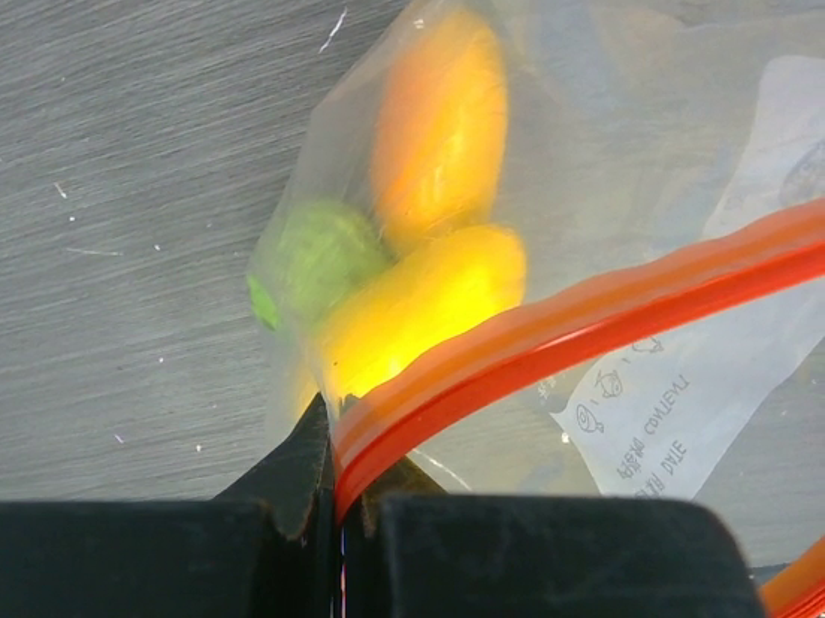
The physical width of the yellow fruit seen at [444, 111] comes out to 6.7 centimetres.
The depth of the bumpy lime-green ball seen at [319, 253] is 31.8 centimetres.
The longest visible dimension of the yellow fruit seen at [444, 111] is 11.7 centimetres.
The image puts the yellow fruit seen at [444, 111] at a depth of 29.7 centimetres.
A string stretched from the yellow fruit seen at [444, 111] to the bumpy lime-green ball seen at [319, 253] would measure 9.7 centimetres.
